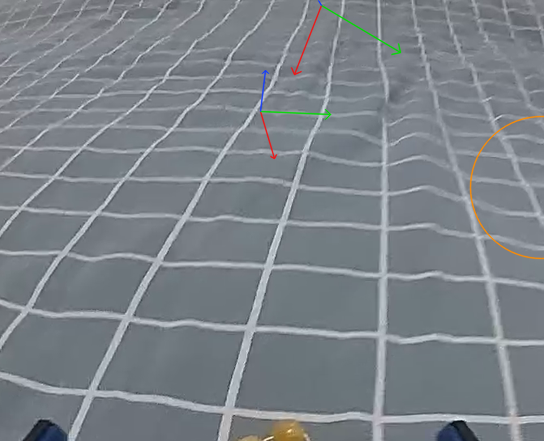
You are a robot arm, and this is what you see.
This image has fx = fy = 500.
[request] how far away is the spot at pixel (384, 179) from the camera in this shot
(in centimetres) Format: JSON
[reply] {"value_cm": 28.7}
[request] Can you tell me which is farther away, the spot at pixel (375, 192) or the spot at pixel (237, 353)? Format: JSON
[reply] {"value": "spot at pixel (375, 192)"}
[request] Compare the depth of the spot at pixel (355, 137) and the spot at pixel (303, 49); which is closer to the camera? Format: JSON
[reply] {"value": "spot at pixel (355, 137)"}
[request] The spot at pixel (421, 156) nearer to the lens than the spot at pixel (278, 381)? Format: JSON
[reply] {"value": false}
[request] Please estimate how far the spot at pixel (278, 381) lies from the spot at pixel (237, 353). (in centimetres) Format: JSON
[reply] {"value_cm": 1.9}
